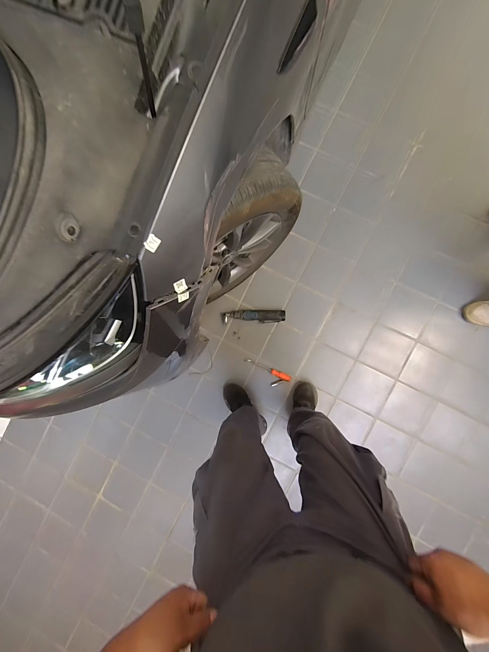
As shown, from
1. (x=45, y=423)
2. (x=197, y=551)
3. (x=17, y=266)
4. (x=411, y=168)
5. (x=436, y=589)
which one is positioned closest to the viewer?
(x=436, y=589)

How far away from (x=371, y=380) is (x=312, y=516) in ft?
3.045

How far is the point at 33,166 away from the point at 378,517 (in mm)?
849

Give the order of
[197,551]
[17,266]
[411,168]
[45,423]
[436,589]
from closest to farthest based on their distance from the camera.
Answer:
1. [436,589]
2. [17,266]
3. [197,551]
4. [411,168]
5. [45,423]

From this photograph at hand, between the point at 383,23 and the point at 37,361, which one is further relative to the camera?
the point at 383,23

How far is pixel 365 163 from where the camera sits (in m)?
1.270

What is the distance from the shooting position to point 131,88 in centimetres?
38.3

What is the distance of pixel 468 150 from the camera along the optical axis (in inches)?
53.01

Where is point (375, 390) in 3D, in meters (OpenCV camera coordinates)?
(0.646, 0.319, 1.261)

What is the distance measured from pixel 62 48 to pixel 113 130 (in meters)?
0.143

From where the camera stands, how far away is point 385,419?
1266 mm

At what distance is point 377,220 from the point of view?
1263 millimetres

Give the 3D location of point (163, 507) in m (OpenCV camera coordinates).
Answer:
(-0.421, 0.943, 1.328)

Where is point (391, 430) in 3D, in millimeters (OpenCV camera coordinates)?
(726, 514, 1260)

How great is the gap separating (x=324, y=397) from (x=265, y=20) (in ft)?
4.223

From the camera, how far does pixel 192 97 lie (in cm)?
38.0

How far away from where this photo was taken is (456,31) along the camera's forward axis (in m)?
1.268

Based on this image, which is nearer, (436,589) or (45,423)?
(436,589)

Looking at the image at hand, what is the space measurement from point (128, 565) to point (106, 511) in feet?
1.001

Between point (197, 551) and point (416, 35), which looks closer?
point (197, 551)

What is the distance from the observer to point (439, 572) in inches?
13.89

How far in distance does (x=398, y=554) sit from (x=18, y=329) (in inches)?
31.01

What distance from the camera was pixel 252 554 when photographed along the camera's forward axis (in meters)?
0.439
